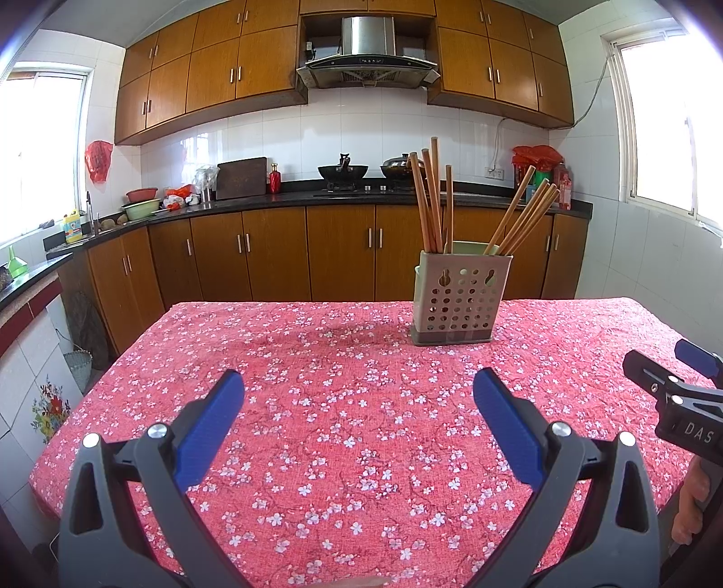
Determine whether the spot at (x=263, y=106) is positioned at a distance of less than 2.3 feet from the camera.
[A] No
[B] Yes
[A]
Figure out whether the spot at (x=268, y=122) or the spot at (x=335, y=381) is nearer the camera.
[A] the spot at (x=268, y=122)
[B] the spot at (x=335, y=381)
[B]
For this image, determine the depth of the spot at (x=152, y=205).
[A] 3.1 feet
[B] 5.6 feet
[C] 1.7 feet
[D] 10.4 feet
[B]
